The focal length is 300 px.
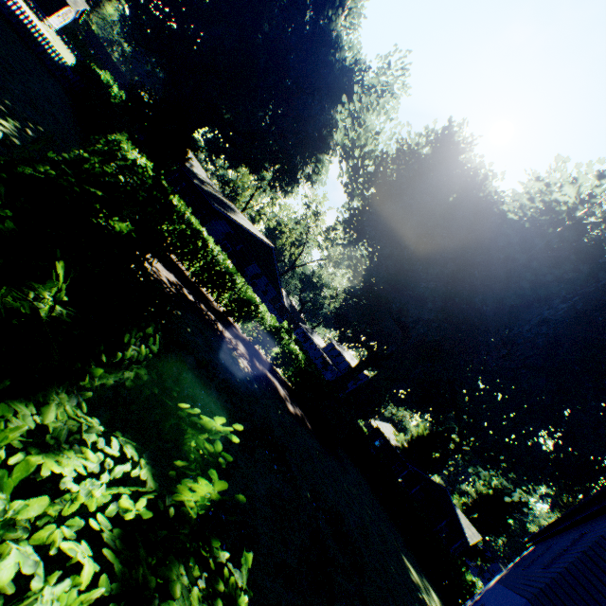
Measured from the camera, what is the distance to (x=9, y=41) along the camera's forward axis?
1571 centimetres

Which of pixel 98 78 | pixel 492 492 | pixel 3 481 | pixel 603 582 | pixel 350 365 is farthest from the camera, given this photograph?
pixel 350 365

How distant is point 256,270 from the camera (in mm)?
28984

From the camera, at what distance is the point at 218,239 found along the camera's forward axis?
2564 centimetres

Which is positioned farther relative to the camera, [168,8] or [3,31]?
[168,8]

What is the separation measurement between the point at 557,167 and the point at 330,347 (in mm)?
63243

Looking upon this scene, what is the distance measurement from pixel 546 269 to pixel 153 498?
55.6 feet

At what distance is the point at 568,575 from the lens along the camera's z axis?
20.1 feet

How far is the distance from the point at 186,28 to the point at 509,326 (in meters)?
35.6

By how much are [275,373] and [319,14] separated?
29274 mm

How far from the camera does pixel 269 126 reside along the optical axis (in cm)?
3231

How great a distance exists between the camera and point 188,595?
1086mm

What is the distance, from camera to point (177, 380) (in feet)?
6.98

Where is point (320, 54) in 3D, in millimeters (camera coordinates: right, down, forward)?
(1469, -20841, 25406)

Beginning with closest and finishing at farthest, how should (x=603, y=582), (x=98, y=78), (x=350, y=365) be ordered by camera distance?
(x=603, y=582), (x=98, y=78), (x=350, y=365)

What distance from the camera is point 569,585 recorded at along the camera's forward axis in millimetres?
6027

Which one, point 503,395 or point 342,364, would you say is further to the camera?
point 342,364

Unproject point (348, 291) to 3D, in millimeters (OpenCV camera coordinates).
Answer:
(9804, -2527, 64688)

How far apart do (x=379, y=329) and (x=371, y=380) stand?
26.3m

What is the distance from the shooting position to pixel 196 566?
139cm

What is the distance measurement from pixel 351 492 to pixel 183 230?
1687cm

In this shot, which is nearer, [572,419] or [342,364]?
[572,419]

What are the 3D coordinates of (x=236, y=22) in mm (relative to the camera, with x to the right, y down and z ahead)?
(-6165, -25929, 27984)
